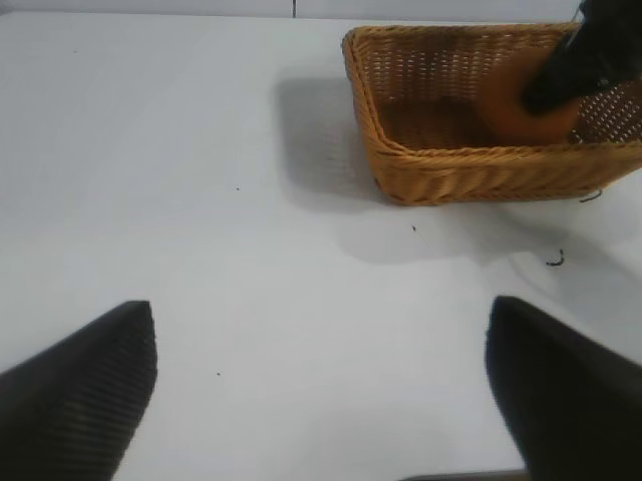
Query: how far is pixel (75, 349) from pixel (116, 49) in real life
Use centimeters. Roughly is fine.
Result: 57 cm.
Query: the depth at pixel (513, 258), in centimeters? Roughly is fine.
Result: 45 cm.
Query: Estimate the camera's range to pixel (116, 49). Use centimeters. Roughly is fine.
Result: 59 cm.
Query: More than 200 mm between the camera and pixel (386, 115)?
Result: Yes.
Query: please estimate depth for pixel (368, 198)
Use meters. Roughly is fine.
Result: 0.47 m.
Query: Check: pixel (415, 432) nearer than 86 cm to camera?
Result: Yes.
